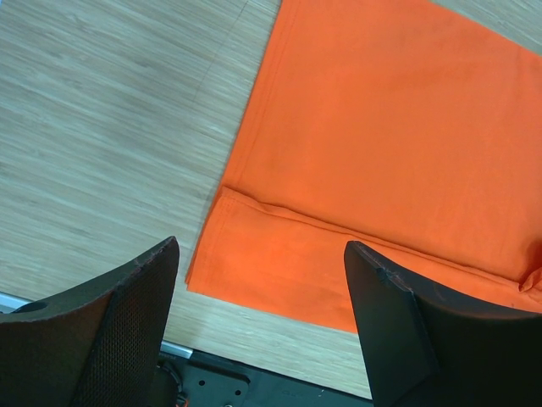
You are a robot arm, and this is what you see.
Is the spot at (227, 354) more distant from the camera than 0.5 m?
No.

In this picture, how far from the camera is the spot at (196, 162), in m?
0.313 m.

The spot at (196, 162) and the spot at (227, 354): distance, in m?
0.203 m.

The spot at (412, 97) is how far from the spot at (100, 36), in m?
0.296 m.

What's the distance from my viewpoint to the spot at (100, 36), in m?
0.283 m.

